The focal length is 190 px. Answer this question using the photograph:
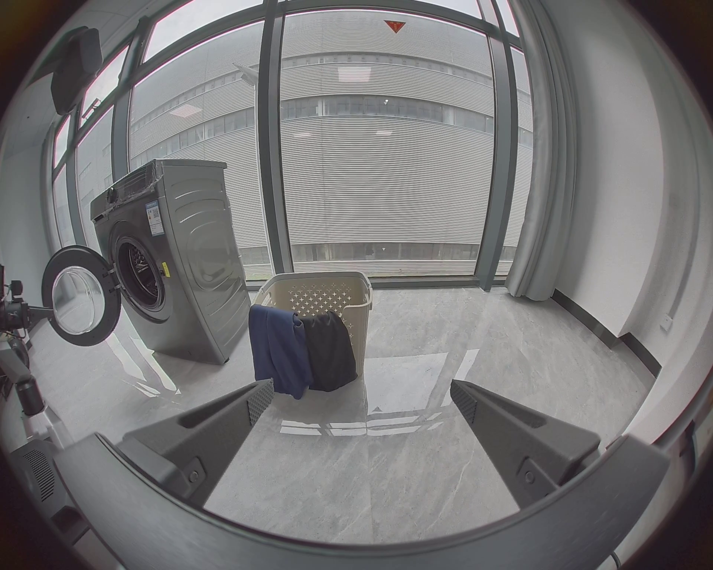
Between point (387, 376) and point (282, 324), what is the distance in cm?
46.5

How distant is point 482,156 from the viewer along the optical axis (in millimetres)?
1031

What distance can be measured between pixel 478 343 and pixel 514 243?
0.892 metres

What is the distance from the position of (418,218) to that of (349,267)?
593 millimetres

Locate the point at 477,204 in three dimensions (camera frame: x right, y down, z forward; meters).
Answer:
(0.866, -0.576, 1.199)

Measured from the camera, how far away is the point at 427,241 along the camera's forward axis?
1.326m

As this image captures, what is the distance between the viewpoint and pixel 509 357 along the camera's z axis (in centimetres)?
74.2

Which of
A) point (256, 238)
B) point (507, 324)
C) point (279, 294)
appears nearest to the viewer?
point (279, 294)

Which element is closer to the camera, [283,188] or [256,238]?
[283,188]

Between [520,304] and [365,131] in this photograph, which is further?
[520,304]

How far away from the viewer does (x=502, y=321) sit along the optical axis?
990 millimetres

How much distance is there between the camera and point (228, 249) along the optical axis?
789mm

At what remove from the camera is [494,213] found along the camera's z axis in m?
1.142

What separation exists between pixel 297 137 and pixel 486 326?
62.36 inches

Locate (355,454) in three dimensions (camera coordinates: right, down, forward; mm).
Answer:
(-4, 507, 454)

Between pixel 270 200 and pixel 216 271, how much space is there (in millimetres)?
528

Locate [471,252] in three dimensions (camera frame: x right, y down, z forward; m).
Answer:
(0.902, -0.249, 1.376)

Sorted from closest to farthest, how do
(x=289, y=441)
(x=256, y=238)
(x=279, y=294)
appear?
(x=289, y=441) < (x=279, y=294) < (x=256, y=238)

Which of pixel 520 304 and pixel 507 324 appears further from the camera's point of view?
pixel 520 304

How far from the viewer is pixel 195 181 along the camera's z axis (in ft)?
1.737

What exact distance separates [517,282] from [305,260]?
1.551 m

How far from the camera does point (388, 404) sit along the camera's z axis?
0.609 m

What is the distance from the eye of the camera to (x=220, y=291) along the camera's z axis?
2.401 ft
